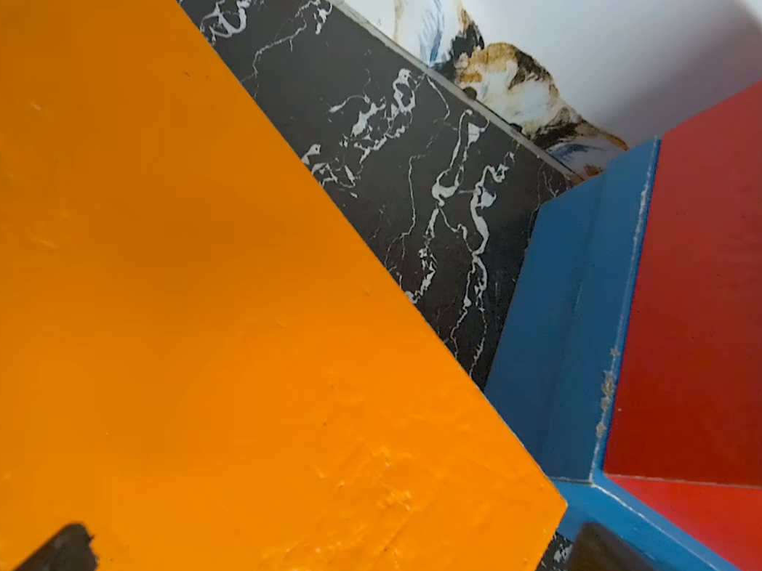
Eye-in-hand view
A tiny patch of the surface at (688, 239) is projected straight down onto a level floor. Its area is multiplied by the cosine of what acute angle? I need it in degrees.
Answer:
88 degrees
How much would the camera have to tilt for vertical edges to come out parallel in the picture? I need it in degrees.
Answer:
58 degrees
